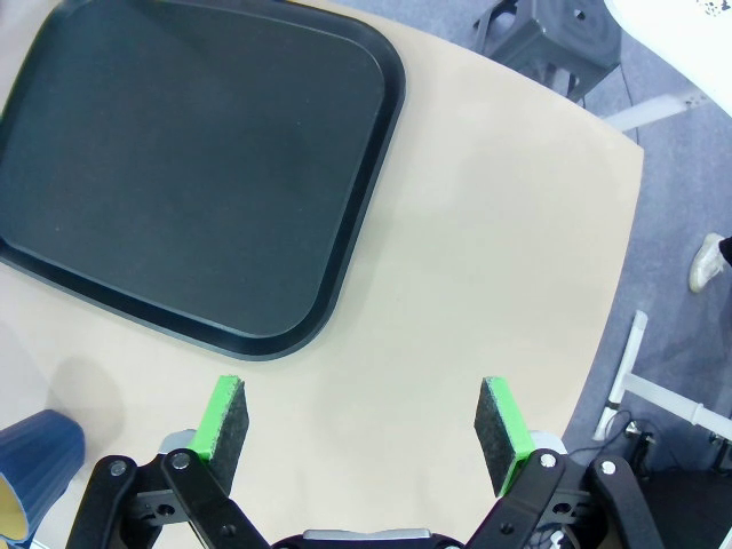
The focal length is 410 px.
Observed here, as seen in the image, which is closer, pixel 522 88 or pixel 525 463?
pixel 525 463

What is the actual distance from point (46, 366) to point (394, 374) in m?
0.305

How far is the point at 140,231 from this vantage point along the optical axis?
0.915ft

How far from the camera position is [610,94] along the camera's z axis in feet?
4.001

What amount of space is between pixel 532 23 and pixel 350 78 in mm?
791

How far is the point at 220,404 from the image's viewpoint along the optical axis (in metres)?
0.112

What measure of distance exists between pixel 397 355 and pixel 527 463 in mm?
225

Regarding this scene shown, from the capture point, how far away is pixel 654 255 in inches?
50.52

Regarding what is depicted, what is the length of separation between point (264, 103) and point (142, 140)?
0.328 ft

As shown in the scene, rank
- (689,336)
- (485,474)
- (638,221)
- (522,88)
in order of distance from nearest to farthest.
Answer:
1. (522,88)
2. (485,474)
3. (638,221)
4. (689,336)

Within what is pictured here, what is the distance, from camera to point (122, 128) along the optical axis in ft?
0.884

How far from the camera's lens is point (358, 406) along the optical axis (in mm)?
313

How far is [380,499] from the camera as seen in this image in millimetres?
324

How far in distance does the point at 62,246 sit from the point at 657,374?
1.805 meters

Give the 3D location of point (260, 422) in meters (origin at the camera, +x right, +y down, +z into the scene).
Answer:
(-0.084, 0.110, 0.305)

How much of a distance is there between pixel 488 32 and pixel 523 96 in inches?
37.05

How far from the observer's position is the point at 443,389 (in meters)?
0.320

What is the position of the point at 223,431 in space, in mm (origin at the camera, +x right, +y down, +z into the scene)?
(-40, 41, 105)

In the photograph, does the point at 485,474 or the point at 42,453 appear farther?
the point at 485,474

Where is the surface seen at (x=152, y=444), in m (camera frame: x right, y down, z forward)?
(-0.180, 0.136, 0.296)

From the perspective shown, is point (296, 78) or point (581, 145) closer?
point (296, 78)

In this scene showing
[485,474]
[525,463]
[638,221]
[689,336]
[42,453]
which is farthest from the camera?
[689,336]

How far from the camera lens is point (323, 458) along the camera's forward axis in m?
0.314
